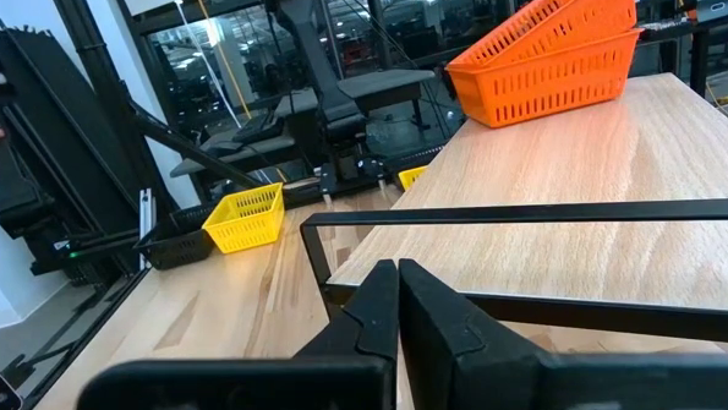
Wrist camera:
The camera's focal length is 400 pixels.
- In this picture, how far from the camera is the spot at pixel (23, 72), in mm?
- approximately 2542 mm
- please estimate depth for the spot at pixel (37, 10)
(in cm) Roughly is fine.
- approximately 270 cm
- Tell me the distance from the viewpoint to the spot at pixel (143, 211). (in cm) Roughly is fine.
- approximately 73 cm
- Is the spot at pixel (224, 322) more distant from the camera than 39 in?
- no
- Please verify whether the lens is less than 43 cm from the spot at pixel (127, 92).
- no
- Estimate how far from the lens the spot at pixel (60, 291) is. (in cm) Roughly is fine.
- approximately 343 cm
